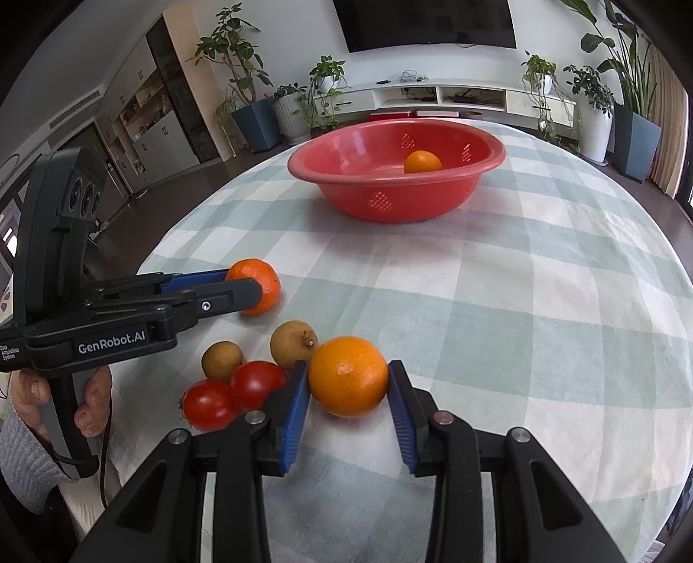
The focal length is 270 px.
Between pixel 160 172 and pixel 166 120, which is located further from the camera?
pixel 160 172

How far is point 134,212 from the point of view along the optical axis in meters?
2.808

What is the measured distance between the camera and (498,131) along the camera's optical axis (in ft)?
1.118

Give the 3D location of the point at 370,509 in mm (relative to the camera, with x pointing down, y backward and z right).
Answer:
(93, -91, 10)

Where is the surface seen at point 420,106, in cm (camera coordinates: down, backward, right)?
(-146.1, -154.5, 54.8)

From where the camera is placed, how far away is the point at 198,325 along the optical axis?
0.192 metres

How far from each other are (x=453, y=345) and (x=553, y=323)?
0.068 metres

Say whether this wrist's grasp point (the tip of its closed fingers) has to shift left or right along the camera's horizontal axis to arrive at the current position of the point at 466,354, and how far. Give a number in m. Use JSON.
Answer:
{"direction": "right", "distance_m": 0.063}

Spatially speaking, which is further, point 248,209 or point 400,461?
point 248,209

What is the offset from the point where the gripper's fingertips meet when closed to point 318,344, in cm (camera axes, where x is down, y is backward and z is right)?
(-1.3, -1.4, -1.7)

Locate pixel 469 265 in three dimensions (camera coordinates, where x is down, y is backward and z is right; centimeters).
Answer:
(-2.4, -16.8, 8.4)

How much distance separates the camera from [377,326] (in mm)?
156

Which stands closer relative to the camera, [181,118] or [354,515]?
[354,515]

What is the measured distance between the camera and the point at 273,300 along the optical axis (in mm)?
176

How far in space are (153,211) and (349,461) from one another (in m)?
3.318

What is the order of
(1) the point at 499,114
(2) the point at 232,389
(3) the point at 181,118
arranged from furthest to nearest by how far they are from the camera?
1. (3) the point at 181,118
2. (1) the point at 499,114
3. (2) the point at 232,389

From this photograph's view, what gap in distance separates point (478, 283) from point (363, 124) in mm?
233

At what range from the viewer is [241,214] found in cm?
29.5

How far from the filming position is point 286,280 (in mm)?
202

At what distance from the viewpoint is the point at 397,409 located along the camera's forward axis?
0.310 feet

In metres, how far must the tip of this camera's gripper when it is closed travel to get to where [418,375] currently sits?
0.036

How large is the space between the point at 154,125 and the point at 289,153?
3978mm

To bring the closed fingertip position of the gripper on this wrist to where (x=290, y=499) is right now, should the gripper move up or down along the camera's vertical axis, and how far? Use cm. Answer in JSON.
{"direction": "down", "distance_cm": 5.8}

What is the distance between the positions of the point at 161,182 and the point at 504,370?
16.372ft

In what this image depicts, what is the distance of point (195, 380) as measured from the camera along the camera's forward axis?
158 mm

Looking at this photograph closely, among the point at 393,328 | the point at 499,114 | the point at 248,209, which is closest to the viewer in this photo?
the point at 393,328

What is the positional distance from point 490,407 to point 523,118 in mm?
2320
